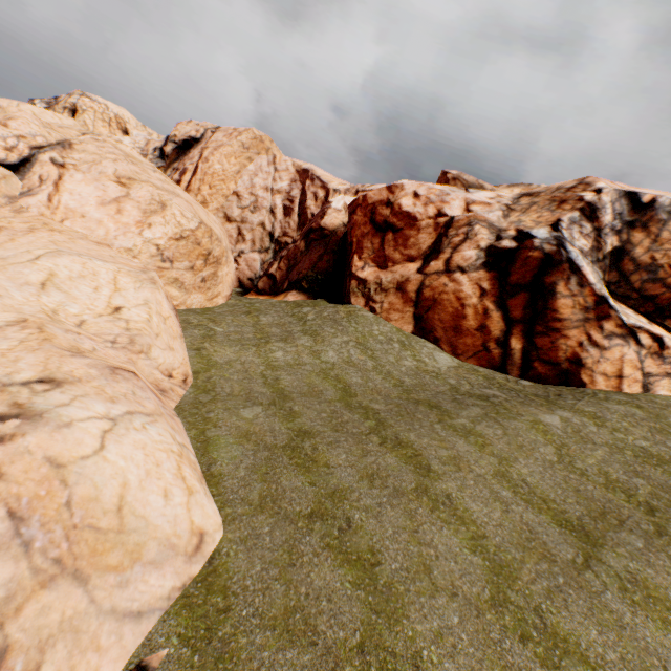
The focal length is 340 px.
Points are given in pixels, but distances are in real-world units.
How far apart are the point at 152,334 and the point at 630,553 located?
1646cm

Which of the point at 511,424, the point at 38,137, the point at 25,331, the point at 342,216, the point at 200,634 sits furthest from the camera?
the point at 342,216

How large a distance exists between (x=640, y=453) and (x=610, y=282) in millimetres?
12514

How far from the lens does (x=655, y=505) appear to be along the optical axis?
413 inches

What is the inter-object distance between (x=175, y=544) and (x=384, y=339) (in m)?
17.5

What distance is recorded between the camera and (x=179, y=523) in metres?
7.10

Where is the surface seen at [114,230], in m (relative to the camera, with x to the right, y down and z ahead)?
(-13.84, -6.61, 21.05)

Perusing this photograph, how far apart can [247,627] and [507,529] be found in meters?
6.82

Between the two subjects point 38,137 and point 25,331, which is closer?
point 25,331

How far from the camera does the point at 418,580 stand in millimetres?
7121

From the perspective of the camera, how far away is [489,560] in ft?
26.0

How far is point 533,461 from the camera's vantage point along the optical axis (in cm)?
1193

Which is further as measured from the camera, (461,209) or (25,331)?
(461,209)

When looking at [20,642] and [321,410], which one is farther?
[321,410]

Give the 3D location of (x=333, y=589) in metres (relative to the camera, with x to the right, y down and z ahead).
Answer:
(-0.03, 5.05, 6.67)

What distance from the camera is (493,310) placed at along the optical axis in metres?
21.5

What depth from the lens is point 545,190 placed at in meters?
25.0

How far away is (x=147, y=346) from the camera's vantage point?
12.6m

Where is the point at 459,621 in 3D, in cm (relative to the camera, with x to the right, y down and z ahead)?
(240, 552, 648)

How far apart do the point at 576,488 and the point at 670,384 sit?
13.2 m

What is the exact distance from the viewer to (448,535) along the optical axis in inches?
329

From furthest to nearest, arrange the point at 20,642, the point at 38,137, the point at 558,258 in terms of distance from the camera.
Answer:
the point at 38,137 → the point at 558,258 → the point at 20,642

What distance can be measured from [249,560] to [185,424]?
19.2 feet
